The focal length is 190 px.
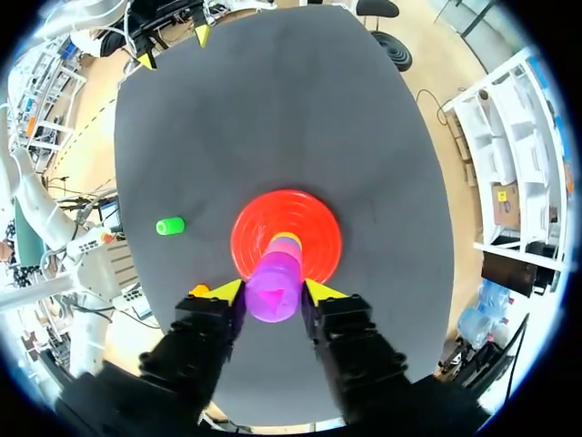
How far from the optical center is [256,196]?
0.30 metres

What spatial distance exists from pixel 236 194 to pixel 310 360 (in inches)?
13.82

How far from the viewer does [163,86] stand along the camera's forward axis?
0.31m

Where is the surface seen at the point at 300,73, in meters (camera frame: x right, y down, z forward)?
(0.038, -0.258, 0.286)

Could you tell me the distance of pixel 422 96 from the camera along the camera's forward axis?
3.099 ft

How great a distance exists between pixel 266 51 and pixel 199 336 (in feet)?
1.46

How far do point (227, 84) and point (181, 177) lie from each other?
0.20 meters

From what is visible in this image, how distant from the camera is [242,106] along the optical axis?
298 mm

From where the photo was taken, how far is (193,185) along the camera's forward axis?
0.31 m

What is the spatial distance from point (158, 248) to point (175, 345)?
1.066 ft

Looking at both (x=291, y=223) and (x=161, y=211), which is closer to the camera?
(x=291, y=223)

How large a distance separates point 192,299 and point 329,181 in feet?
0.83

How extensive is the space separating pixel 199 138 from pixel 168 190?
112 mm

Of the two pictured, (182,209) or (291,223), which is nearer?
(291,223)

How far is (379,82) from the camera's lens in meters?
0.27

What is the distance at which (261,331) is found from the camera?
1.004 feet

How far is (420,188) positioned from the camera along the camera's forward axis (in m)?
0.27

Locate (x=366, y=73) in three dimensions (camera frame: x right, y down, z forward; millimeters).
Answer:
(169, -272, 273)

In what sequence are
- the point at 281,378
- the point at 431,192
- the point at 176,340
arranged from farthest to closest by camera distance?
the point at 281,378
the point at 431,192
the point at 176,340

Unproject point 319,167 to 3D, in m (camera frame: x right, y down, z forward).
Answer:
(0.062, -0.071, 0.291)

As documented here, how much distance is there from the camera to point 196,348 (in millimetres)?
64

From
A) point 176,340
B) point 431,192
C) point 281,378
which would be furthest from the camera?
point 281,378

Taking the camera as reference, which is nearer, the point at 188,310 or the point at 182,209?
the point at 188,310
